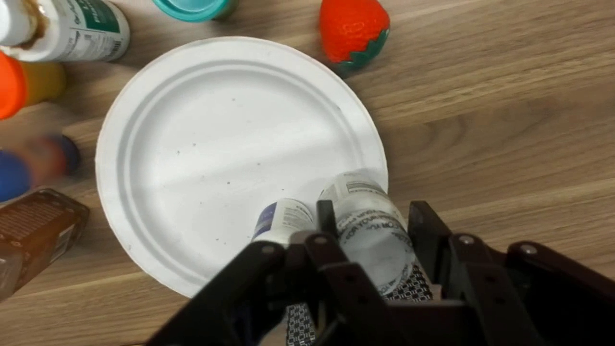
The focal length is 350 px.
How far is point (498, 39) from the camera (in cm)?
25.1
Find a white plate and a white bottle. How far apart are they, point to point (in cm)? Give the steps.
White plate: pixel (238, 125), depth ~ 27.2 cm
White bottle: pixel (54, 30), depth ~ 18.2 cm
Gap across the image ~ 8.5 cm
Depth gap = 27.2 - 18.2 = 9.0 cm
Straight-line distance = sqrt(gap across the image**2 + depth gap**2) = sqrt(8.5**2 + 9.0**2) = 12.4 cm
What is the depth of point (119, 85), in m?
0.265
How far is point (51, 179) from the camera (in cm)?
25.6
